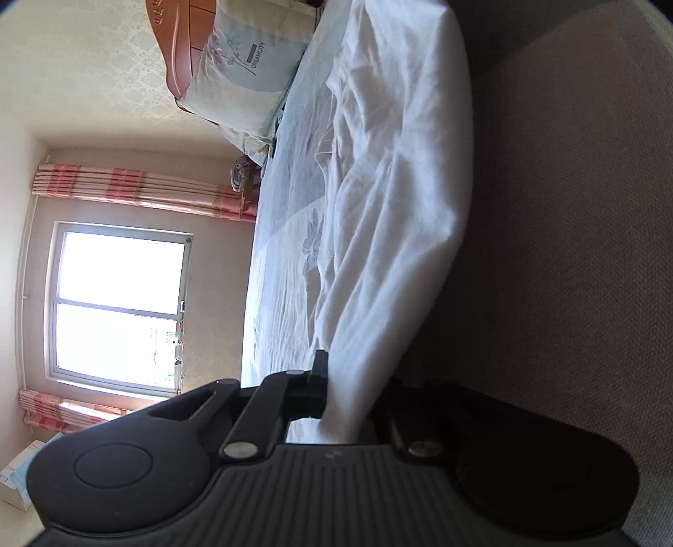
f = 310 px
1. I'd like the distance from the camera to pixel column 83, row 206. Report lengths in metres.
2.01
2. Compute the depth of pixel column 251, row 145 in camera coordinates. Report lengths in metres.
1.46
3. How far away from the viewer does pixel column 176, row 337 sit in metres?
2.33
